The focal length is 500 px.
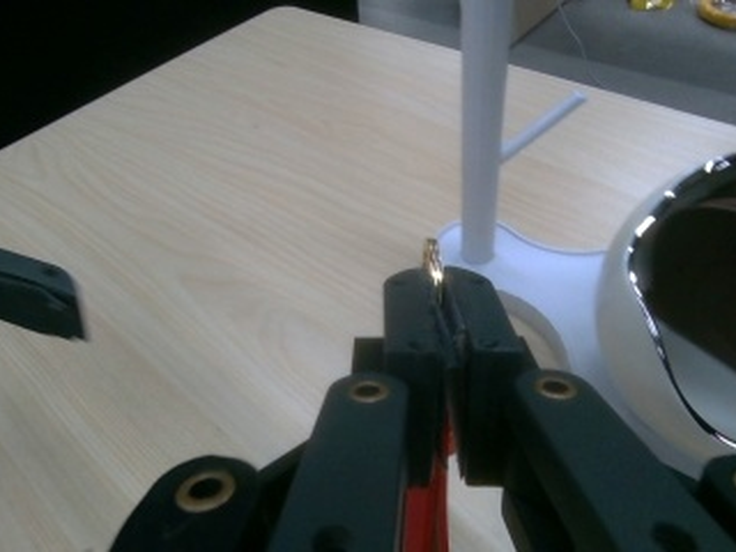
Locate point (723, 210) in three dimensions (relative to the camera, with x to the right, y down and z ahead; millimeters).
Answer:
(132, -24, 179)

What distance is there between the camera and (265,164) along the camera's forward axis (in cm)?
41.4

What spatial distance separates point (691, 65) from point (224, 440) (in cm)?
197.4

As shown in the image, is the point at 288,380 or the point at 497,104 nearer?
the point at 497,104

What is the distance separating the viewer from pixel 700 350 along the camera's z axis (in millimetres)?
223

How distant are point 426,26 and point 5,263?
207.2 centimetres

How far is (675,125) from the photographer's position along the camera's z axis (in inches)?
15.29

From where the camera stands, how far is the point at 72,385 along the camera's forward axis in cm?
29.8

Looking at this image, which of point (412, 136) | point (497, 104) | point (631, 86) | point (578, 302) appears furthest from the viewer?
point (631, 86)

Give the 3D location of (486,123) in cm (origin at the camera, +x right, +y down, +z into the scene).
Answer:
(5.5, -7.1, 23.0)

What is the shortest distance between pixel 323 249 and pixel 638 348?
0.213 metres

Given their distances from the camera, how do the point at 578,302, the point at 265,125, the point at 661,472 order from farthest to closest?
the point at 265,125 → the point at 578,302 → the point at 661,472

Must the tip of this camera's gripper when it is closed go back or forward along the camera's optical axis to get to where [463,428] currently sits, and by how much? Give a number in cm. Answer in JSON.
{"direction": "back", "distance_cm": 3.1}

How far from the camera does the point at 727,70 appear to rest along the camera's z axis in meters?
1.597

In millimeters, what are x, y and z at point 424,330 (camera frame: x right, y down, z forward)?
(9, 9, 83)

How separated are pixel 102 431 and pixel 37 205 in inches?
9.17

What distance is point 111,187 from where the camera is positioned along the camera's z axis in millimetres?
418

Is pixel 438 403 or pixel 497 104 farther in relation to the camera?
pixel 497 104

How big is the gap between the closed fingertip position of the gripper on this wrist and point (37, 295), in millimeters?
114

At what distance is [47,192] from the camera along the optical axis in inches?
16.74

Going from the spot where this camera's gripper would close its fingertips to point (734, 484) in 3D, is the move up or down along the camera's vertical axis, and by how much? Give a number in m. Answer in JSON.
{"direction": "down", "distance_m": 0.017}

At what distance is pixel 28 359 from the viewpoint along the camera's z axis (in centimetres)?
31.5

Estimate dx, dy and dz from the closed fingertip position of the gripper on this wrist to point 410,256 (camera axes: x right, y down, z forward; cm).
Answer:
(1.5, -1.9, 21.9)

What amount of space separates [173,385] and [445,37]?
1.886m

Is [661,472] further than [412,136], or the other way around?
[412,136]

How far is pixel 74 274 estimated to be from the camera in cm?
35.8

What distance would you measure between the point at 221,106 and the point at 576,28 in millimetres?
1862
